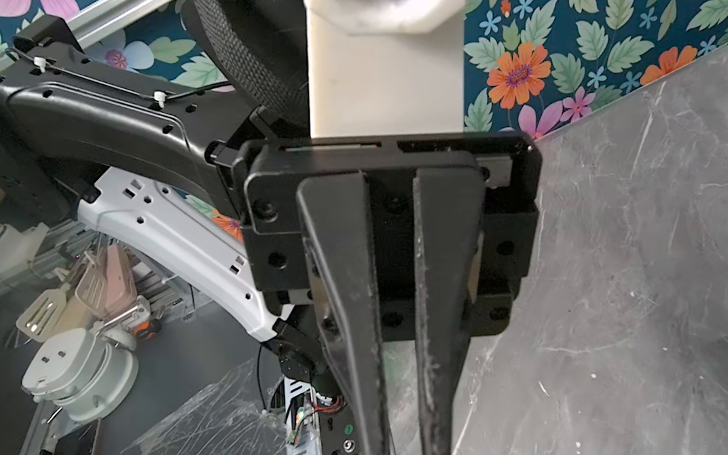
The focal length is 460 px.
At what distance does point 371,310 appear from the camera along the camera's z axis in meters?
0.112

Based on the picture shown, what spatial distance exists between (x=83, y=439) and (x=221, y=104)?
0.616 meters

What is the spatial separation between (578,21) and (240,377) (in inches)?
27.54

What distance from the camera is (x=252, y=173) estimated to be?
0.483ft

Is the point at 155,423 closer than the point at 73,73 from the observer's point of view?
No

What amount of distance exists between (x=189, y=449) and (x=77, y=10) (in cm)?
52.0

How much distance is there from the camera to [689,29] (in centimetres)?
73.0

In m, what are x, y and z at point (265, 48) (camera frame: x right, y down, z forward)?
(-0.039, -0.069, 0.203)

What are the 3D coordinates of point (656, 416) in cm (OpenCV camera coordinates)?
(27.1, 16.4, 38.6)

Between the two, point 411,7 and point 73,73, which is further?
point 73,73

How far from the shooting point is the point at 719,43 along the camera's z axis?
2.460 feet

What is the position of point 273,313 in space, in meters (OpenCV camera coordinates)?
(-0.085, 0.080, 0.448)

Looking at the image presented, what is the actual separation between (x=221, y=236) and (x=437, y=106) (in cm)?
34.4

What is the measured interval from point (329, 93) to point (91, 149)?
0.776 ft

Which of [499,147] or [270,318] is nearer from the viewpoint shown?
[499,147]

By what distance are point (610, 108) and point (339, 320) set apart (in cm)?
72.6

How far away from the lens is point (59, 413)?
2.443 feet

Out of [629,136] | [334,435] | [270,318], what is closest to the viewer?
[270,318]

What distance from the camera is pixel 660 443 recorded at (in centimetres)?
37.0

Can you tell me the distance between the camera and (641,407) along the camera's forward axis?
0.396m

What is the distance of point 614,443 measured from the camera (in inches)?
15.23

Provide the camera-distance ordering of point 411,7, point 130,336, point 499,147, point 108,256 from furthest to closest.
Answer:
point 108,256 > point 130,336 > point 499,147 > point 411,7

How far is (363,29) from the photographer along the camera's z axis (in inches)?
4.75
